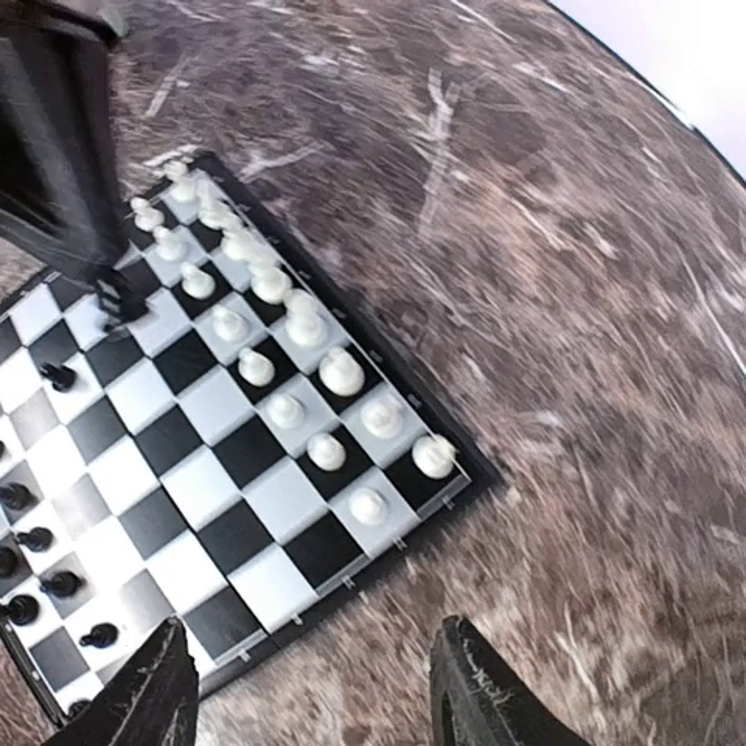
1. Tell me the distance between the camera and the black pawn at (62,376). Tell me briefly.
Roughly 28.9 centimeters from the viewpoint.
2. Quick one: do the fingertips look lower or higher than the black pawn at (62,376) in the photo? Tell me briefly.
In the photo, the fingertips appear lower than the black pawn at (62,376).
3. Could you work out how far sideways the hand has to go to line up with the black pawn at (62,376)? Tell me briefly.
About 14.7 centimeters left, I think.
